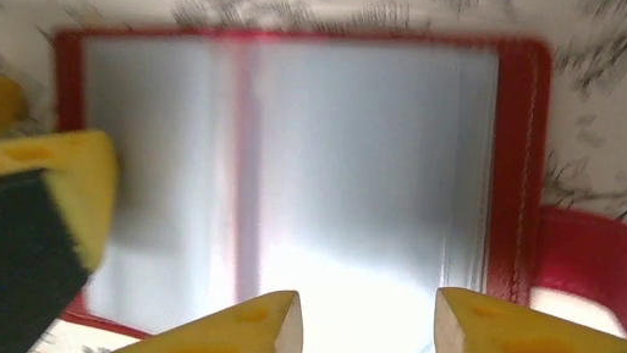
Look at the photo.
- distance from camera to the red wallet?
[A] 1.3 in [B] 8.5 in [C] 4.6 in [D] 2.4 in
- C
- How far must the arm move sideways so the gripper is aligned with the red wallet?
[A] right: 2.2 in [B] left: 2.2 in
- A
